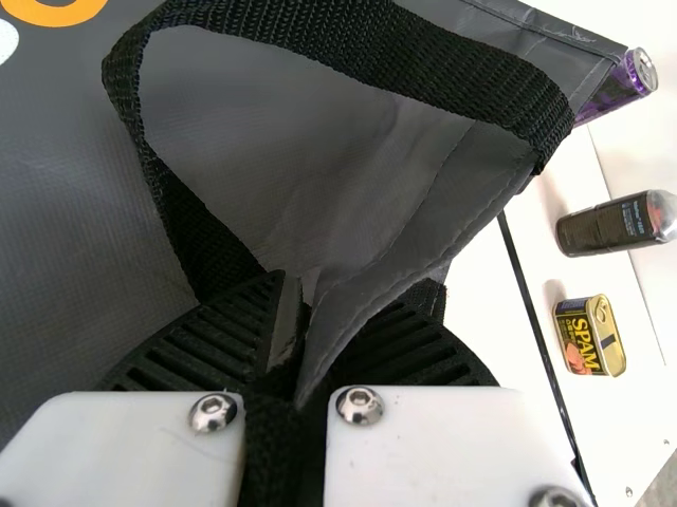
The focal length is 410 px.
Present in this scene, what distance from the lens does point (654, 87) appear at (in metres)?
0.457

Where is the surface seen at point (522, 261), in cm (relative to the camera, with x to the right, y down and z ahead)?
(22.8, 1.8, 51.1)

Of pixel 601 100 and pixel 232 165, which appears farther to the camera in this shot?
pixel 601 100

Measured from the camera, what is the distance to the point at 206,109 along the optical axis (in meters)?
0.252

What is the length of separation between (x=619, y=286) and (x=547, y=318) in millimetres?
209

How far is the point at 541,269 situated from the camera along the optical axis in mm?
529

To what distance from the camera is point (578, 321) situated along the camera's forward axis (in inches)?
19.50

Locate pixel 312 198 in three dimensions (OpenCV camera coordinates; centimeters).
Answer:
(-1.5, -2.9, 24.7)

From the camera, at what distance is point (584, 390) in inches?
20.65

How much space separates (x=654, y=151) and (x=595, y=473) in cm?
46.9

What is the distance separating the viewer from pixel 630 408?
0.577 meters

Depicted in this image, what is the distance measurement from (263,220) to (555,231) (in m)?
0.472

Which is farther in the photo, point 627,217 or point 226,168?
point 627,217

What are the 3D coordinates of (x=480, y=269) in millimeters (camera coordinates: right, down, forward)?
(161, 26, 466)

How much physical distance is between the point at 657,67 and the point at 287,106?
2.072 ft

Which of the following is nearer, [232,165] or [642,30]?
[232,165]

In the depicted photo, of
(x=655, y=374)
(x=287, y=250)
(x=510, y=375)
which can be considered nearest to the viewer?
(x=287, y=250)

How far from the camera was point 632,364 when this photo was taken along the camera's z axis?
60.5 centimetres

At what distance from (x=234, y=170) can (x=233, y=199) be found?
18 mm

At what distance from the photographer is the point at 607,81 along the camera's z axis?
18.31 inches

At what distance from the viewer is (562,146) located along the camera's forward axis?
624mm

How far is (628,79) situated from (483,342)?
33.0cm

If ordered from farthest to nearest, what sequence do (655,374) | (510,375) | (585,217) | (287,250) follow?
1. (655,374)
2. (585,217)
3. (510,375)
4. (287,250)
